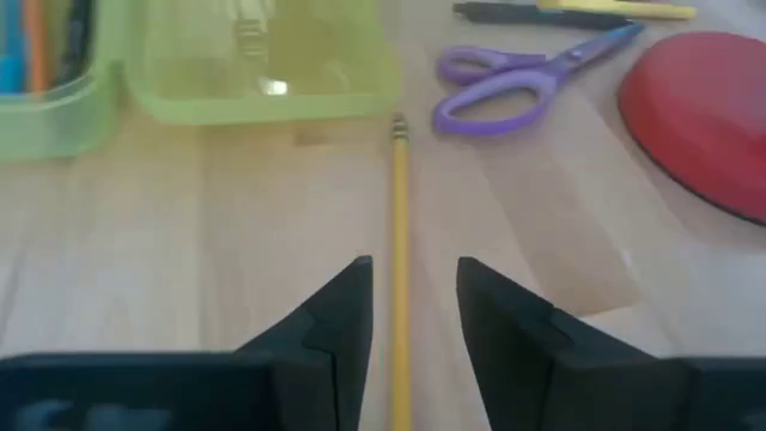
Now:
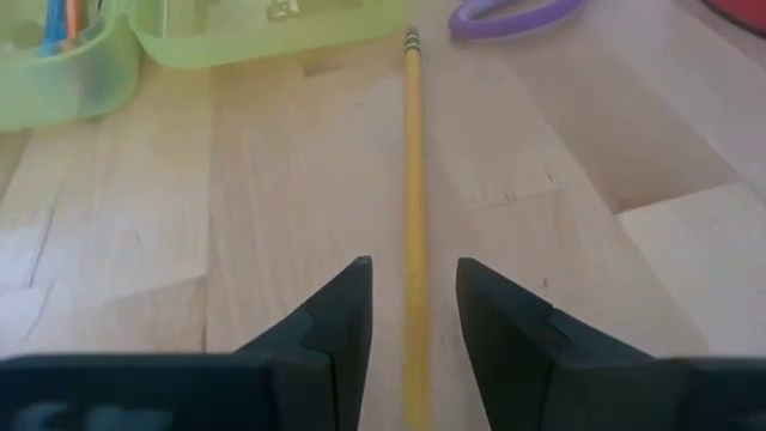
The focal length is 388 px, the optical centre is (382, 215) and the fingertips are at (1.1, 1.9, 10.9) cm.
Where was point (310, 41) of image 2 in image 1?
[304, 112]
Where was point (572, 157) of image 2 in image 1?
[526, 262]
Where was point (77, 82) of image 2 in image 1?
[56, 127]
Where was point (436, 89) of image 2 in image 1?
[419, 180]
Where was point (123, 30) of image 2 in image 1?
[115, 82]
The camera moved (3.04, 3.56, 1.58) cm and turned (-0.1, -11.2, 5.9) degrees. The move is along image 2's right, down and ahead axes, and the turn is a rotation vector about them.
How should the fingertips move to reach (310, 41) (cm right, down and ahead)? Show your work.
In image 1: (304, 112)
Lens distortion: small
With the camera's turn undone = (304, 112) rotated by (0.1, 11.2, -5.9) degrees = (371, 118)
Parallax in y = 118 - 41 = 77 px
Pixels from centre = 118 - 215 = -97 px
Depth = (focal length * move down - pixels from centre * move ahead) / parallax = (388 * 3.56 - (-97) * 1.58) / 77 = (1381.28 - (-153.26)) / 77 = 1534.54 / 77 = 19.9 cm
Right of the camera = (x - centre x) * depth / focal length = (310 - 382) * 19.9 / 388 = -3.7 cm
Down from the camera = (y - centre y) * depth / focal length = (41 - 215) * 19.9 / 388 = -8.9 cm
Offset = (right, down, depth) - fingertips = (-3.7, -8.9, 19.9) - (1.1, 1.9, 10.9) = (-4.8, -10.8, 9.0) cm
Between the fingers? no
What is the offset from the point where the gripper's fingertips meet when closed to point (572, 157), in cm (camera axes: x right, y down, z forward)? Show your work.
In image 1: (526, 262)
Lens distortion: small
With the camera's turn undone = (526, 262) rotated by (0.1, 11.2, -5.9) degrees = (625, 245)
Parallax in y = 245 - 157 = 88 px
Pixels from centre = 245 - 215 = 30 px
Depth = (focal length * move down - pixels from centre * move ahead) / parallax = (388 * 3.56 - 30 * 1.58) / 88 = (1381.28 - 47.4) / 88 = 1333.88 / 88 = 15.2 cm
Right of the camera = (x - centre x) * depth / focal length = (572 - 382) * 15.2 / 388 = 7.4 cm
Down from the camera = (y - centre y) * depth / focal length = (157 - 215) * 15.2 / 388 = -2.3 cm
Offset = (right, down, depth) - fingertips = (7.4, -2.3, 15.2) - (1.1, 1.9, 10.9) = (6.3, -4.2, 4.3) cm
Between the fingers? no
